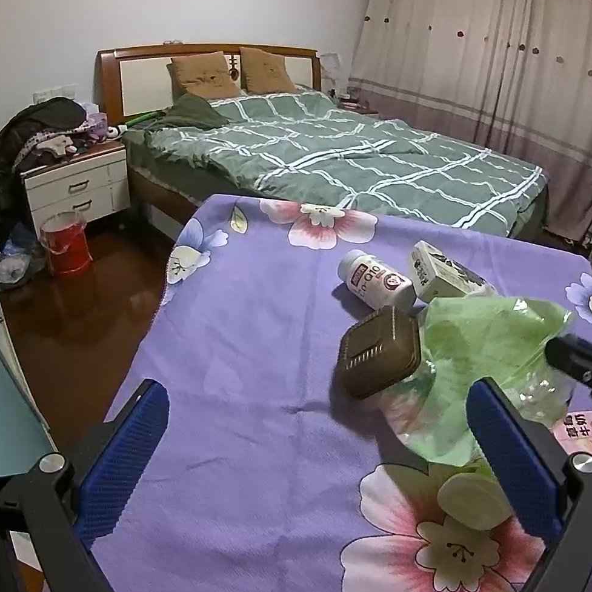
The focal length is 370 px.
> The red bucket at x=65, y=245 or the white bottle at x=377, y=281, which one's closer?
The white bottle sits closer.
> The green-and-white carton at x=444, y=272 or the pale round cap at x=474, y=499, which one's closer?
The pale round cap sits closer.
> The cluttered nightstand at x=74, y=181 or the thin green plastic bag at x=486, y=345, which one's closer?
The thin green plastic bag sits closer.
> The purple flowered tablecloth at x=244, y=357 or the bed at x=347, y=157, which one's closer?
The purple flowered tablecloth sits closer.
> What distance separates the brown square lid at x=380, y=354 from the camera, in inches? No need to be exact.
Roughly 10 inches.
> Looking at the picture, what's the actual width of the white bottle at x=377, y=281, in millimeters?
Probably around 45 millimeters.
